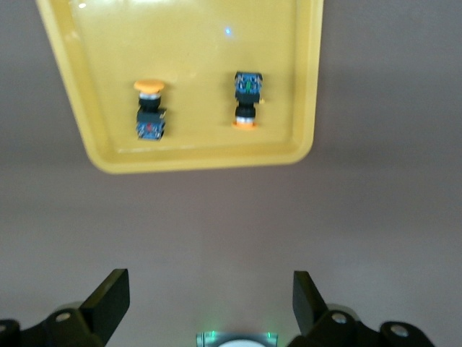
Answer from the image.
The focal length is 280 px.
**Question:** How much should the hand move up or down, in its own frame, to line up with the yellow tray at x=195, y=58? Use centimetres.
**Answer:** Move 19.2 cm up.

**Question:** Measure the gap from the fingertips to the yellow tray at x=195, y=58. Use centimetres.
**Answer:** I'd put it at 30.9 cm.

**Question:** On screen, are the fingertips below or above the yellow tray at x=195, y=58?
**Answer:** In the picture, the fingertips are below the yellow tray at x=195, y=58.

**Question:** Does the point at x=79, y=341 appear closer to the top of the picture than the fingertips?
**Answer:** No.

